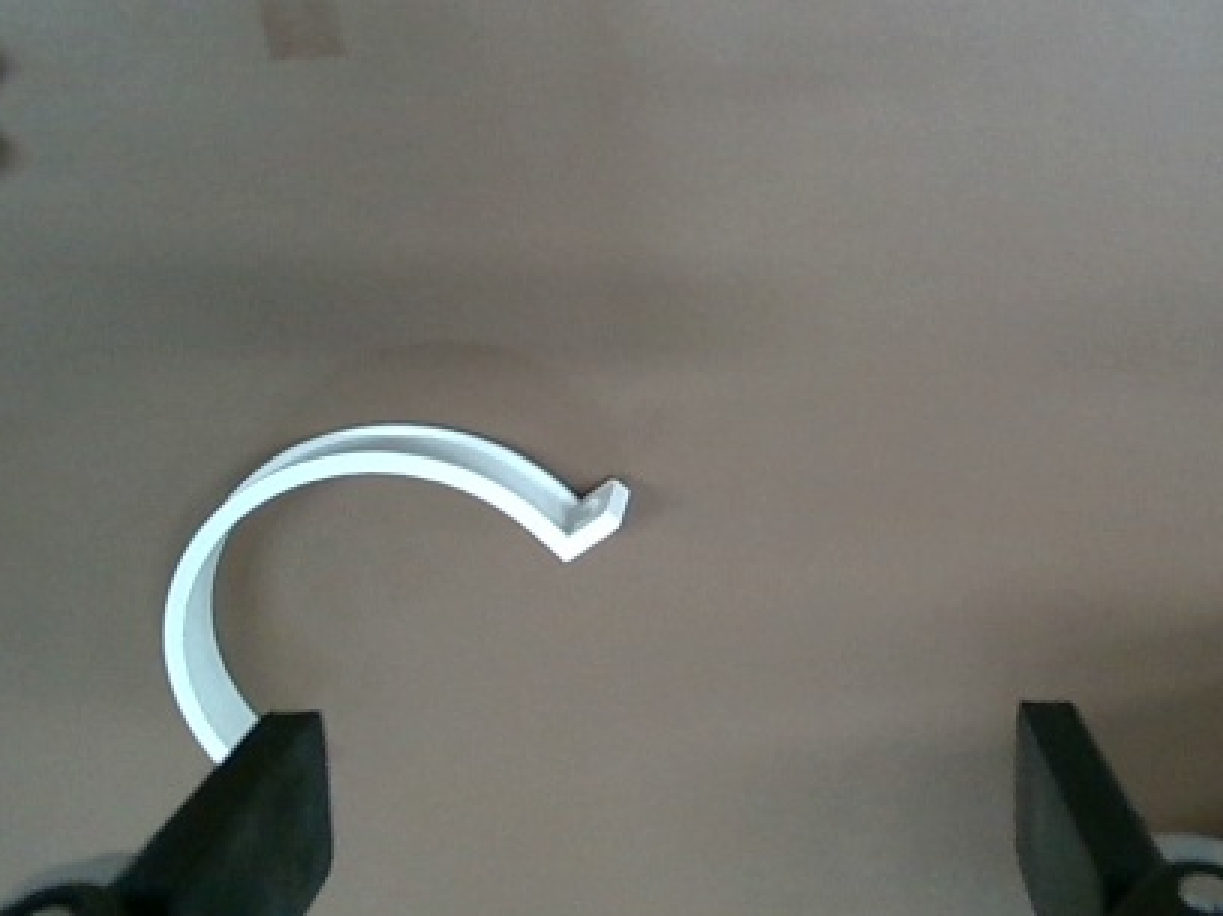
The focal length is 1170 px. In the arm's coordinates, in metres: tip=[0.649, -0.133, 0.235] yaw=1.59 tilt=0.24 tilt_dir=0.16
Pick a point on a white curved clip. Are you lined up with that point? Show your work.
White curved clip: at (280, 482)
Going straight down, the gripper lands at: (694, 246)
Gap right in the image: about -0.142 m
Gap up in the image: about -0.073 m
Image right, in the arm's axes = (cos(yaw), sin(yaw)) = (cos(1.59), sin(1.59)) = (-0.019, 1.000)
Image up, in the arm's axes = (-sin(yaw), cos(yaw)) = (-1.000, -0.019)
Move = gap right * image right + gap up * image up = -0.142 * (-0.019, 1.000) + (-0.073) * (-1.000, -0.019) = (0.076, -0.141) m
Goal = tip + move = (0.649, -0.133) + (0.076, -0.141) = (0.725, -0.274) m
Distance to move = sqrt(0.076^2 + (-0.141)^2) = 0.160 m
Lined up (within 0.02 m)? 0.160 >= 0.02, so no
